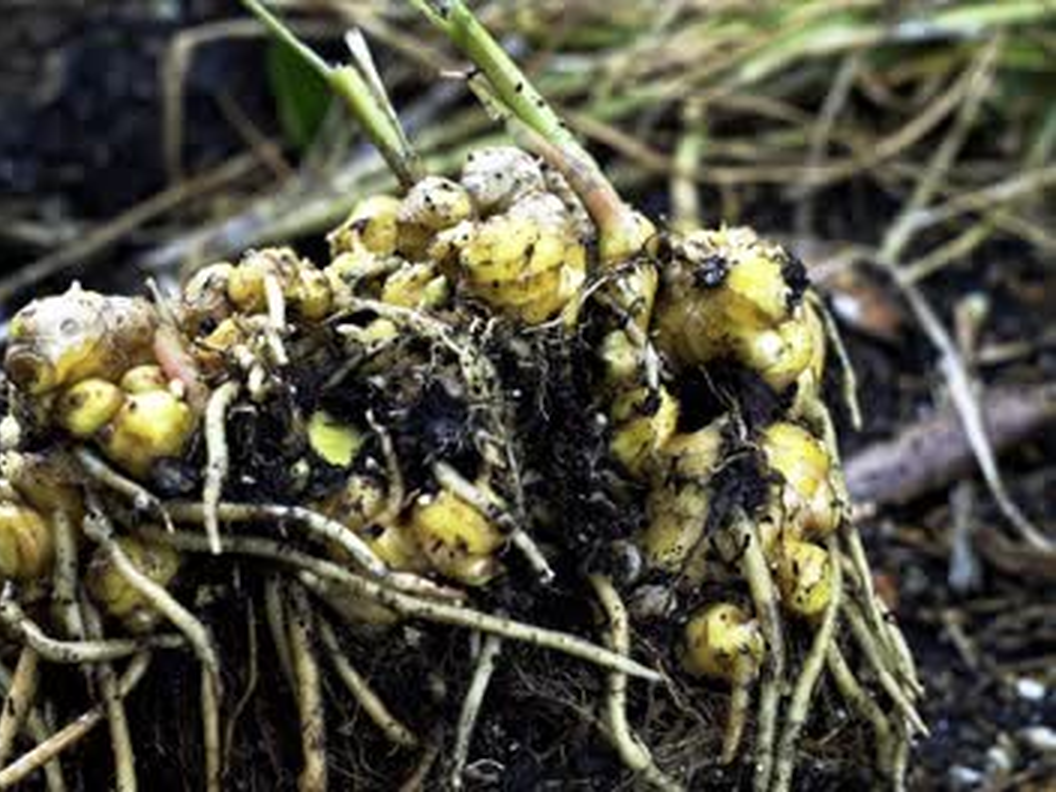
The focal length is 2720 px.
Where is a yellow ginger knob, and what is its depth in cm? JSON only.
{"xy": [739, 307], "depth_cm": 54.4}
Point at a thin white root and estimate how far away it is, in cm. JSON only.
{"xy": [409, 604], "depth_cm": 52.1}
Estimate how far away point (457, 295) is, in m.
0.540
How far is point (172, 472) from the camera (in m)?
0.519
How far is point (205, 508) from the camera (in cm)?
51.1
